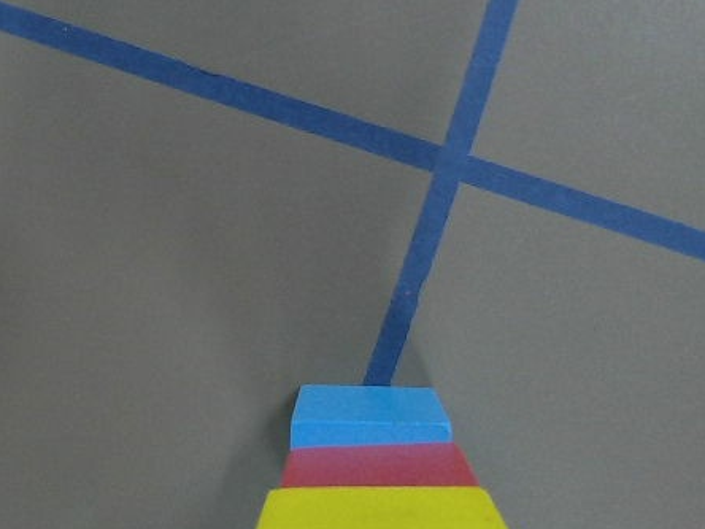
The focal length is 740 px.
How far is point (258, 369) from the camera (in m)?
0.272
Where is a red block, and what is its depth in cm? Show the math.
Location: (439, 464)
Edge pixels: (286, 465), (467, 463)
Size in pixels = √((467 − 286)² + (465 − 463)²) = 181 px
Real size ≈ 5.0 cm
Distance from the camera = focal length × real size / size in pixels = 740 × 5.0 / 181 = 20.4 cm
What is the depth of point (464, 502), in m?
0.168
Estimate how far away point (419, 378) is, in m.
0.270
